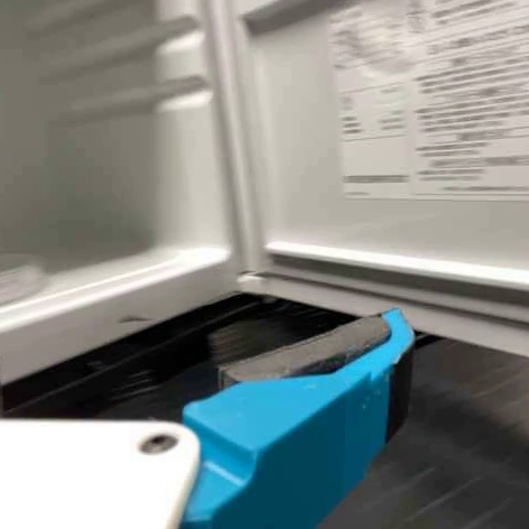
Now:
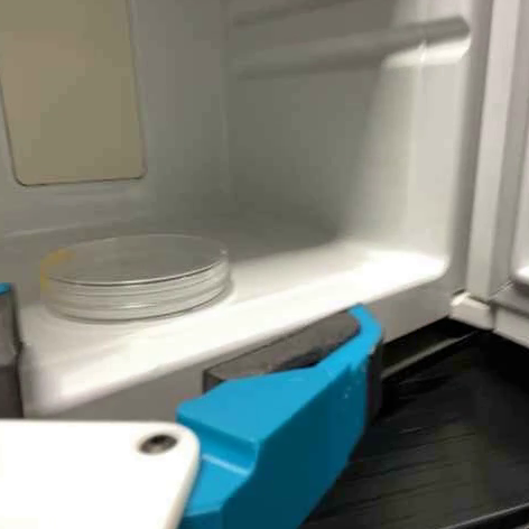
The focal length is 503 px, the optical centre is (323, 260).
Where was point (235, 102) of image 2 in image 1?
[51, 146]
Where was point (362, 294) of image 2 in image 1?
[155, 279]
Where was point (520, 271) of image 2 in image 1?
[268, 246]
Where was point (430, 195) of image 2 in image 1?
[207, 203]
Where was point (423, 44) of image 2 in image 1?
[180, 94]
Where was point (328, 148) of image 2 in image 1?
[132, 176]
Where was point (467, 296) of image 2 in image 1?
[250, 274]
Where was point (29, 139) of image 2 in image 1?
out of view
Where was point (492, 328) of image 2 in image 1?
[268, 293]
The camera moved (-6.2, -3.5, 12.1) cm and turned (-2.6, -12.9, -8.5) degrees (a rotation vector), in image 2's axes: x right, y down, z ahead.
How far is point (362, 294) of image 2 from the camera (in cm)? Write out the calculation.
Match in image 1: (155, 279)
Lens distortion: small
Corrected for the turn = (155, 279) rotated by (2.6, 12.9, 8.5) degrees = (274, 240)
Shift in x = 274 - 362 = -88 px
Pixels from centre = 274 - 323 = -49 px
Depth = (focal length * move right - pixels from centre * move ahead) / shift = (503 * (-6.2) - (-49) * 12.1) / (-88) = (-3118.6 - (-592.9)) / (-88) = -2525.7 / (-88) = 28.7 cm
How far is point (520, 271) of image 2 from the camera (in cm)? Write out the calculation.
Match in image 1: (268, 246)
Lens distortion: small
Corrected for the turn = (268, 246) rotated by (2.6, 12.9, 8.5) degrees = (386, 223)
Shift in x = 386 - 520 = -134 px
Pixels from centre = 386 - 323 = 63 px
Depth = (focal length * move right - pixels from centre * move ahead) / shift = (503 * (-6.2) - 63 * 12.1) / (-134) = (-3118.6 - 762.3) / (-134) = -3880.9 / (-134) = 29.0 cm
